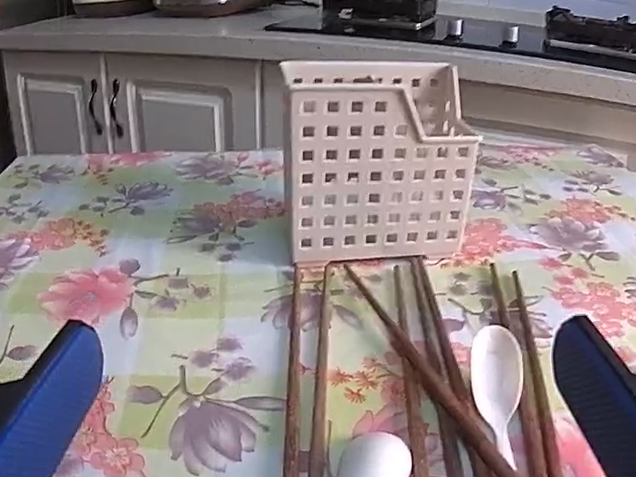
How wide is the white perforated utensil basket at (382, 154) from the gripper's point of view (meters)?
Somewhere near 0.15 meters.
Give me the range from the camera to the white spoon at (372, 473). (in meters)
0.23 meters from the camera.
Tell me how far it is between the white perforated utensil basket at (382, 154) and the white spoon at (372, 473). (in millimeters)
Somewhere around 228 millimeters.
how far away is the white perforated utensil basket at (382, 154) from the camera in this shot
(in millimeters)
Close to 397 millimeters.
